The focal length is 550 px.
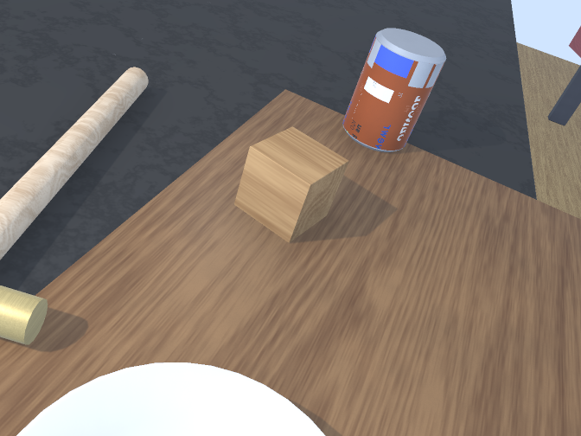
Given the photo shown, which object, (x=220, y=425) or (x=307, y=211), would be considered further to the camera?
(x=307, y=211)

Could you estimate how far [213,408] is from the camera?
0.958ft

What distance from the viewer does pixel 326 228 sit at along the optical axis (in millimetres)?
465

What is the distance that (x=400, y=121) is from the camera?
1.875 feet

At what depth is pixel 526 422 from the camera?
1.194 feet

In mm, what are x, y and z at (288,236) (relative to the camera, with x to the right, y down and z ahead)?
(-2, 15, 434)

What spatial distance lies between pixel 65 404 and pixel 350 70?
607 mm

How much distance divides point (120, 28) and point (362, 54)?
0.351 metres

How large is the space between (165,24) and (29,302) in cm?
51.1

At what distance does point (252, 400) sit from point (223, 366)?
0.041 metres

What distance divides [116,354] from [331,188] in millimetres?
214

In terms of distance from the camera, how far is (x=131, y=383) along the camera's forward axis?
0.282 meters

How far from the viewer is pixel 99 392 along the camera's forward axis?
0.273 metres

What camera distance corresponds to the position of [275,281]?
1.309 feet

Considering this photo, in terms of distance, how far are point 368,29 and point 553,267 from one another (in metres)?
0.550

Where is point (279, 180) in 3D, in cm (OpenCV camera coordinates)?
(-0.8, -2.8, 41.6)

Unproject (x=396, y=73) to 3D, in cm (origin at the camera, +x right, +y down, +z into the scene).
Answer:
(10.3, -14.0, 54.1)

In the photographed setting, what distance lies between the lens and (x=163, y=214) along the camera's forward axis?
422mm

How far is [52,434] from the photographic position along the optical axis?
0.252 m
